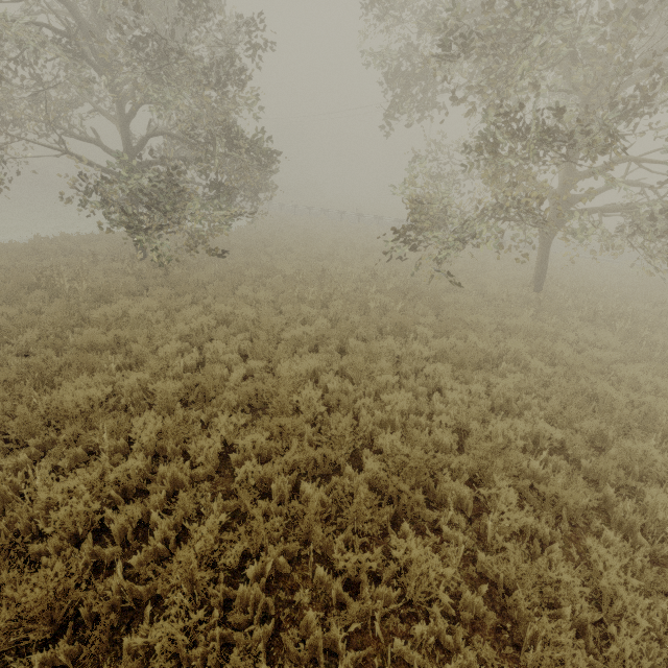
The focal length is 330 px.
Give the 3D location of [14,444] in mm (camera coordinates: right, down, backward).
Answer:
(-4980, 1714, -5199)

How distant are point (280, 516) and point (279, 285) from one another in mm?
8109

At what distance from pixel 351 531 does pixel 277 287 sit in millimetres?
8579

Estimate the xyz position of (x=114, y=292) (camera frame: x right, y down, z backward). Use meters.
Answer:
(-6.69, -1.26, -10.17)

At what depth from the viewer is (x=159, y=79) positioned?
1031 cm

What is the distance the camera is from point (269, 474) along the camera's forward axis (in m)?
4.59

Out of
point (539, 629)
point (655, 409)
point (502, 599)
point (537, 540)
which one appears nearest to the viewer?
point (539, 629)

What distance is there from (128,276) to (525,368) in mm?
12535

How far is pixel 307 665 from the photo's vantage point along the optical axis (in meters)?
3.03

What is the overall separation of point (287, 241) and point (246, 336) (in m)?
12.3

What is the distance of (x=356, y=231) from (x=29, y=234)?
2081cm

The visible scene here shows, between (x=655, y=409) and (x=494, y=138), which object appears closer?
(x=655, y=409)

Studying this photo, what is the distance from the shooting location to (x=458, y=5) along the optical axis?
23.3 ft

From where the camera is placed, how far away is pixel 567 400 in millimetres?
6414

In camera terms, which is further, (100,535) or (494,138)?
(494,138)

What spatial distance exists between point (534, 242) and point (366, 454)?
81.4 feet

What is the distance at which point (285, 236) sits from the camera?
20.7 meters

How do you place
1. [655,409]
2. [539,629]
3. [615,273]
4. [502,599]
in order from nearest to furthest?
[539,629]
[502,599]
[655,409]
[615,273]

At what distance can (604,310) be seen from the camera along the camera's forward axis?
10.6 meters

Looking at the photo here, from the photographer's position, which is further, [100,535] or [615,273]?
[615,273]

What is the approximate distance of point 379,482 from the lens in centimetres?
475

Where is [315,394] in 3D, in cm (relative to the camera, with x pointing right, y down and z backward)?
(-35, 115, -641)

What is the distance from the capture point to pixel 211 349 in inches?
288
